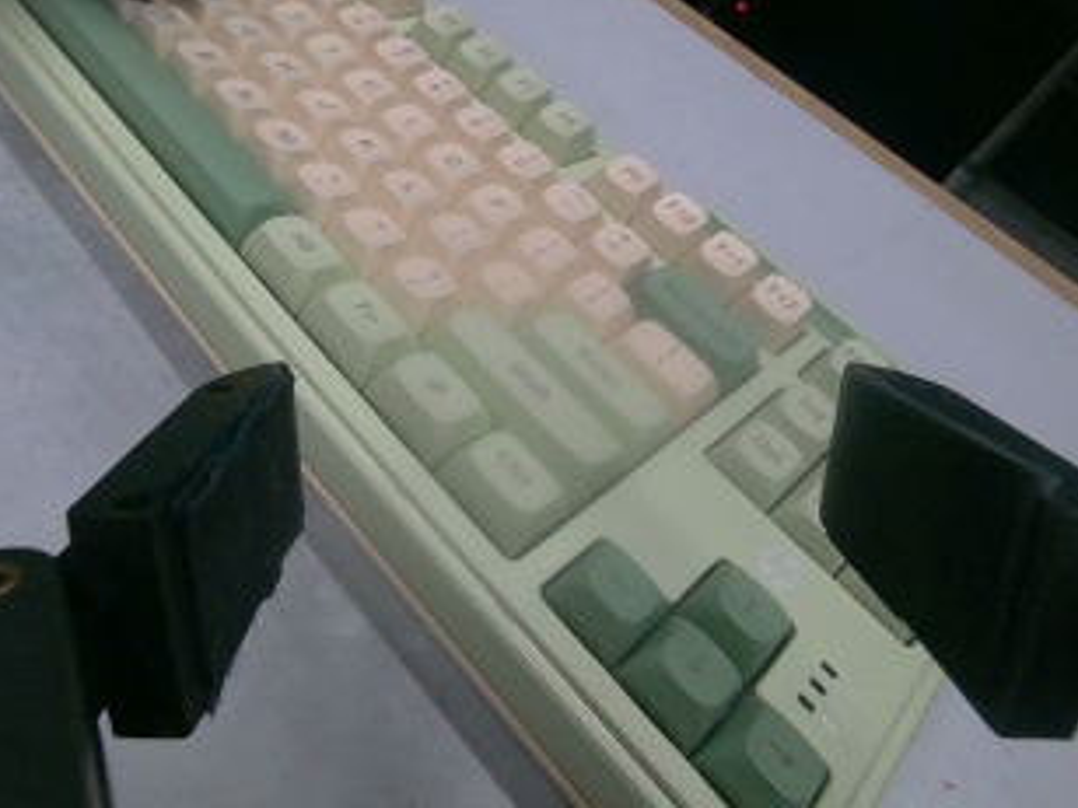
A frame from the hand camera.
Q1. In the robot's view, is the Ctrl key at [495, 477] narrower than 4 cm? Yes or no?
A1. Yes.

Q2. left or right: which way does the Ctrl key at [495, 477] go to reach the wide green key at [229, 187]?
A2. Left.

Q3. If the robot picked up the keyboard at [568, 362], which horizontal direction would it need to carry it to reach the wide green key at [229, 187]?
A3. Left.

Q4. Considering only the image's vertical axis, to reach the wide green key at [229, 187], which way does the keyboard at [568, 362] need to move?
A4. Up.

